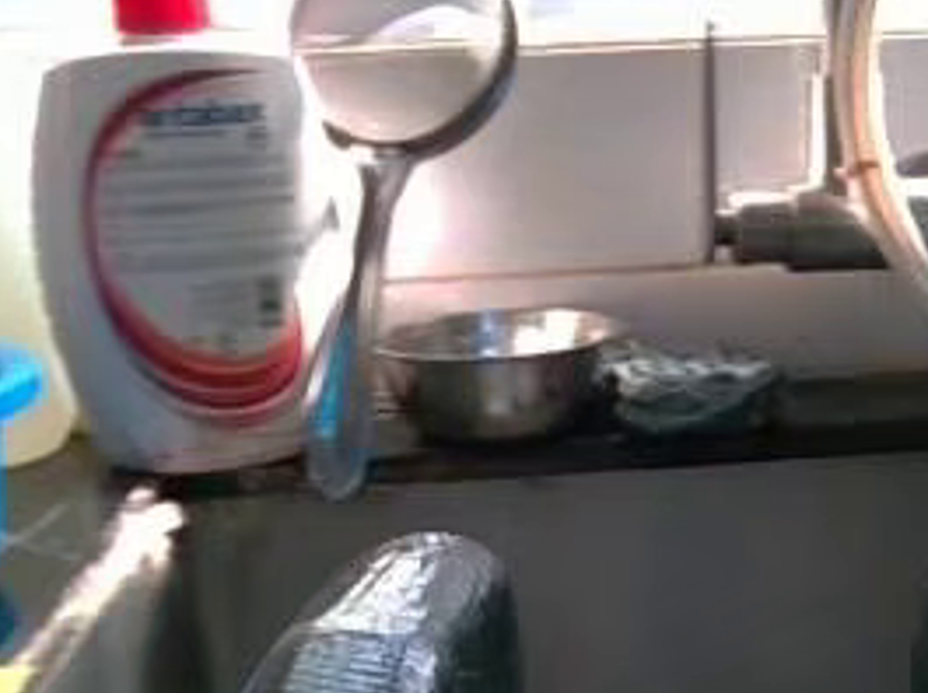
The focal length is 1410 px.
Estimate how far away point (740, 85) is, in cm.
43.7
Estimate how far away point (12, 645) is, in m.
0.304
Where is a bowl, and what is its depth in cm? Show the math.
Location: (478, 379)
Opposite edges: (392, 383), (598, 370)
Apparent size = √((598 − 392)² + (383 − 370)²) = 206 px
Real size ≈ 6.4 cm
Depth = focal length × real size / apparent size = 1410 × 6.4 / 206 = 43.8 cm
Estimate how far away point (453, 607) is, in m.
0.086
